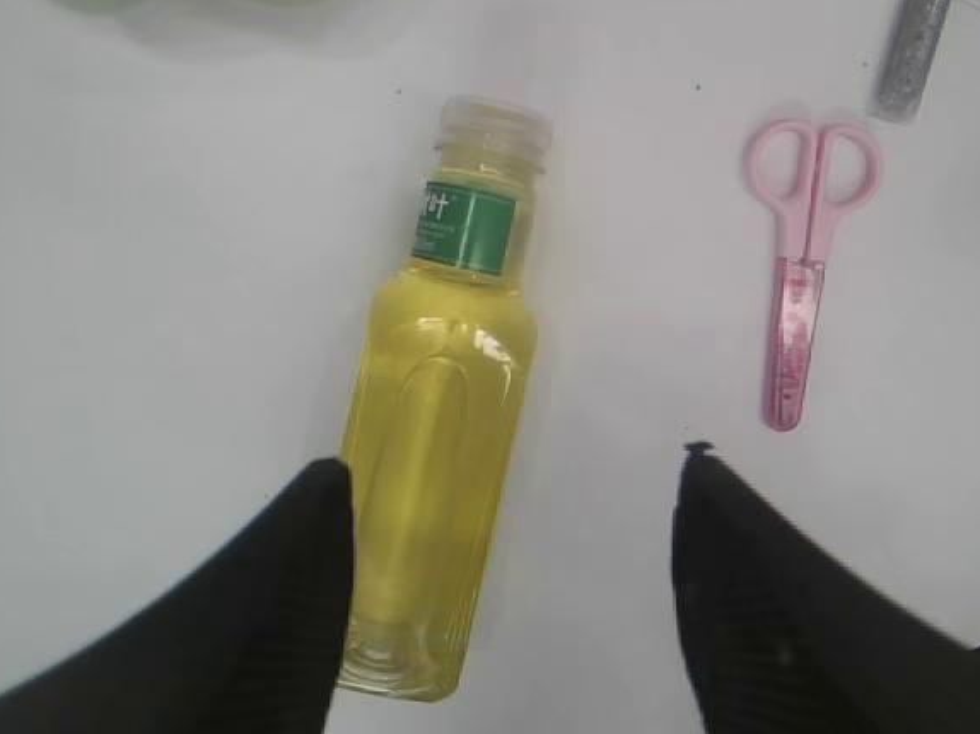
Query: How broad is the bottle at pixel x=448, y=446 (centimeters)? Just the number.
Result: 6
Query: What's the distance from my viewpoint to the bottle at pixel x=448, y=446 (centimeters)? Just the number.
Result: 28
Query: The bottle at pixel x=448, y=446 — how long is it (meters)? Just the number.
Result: 0.21
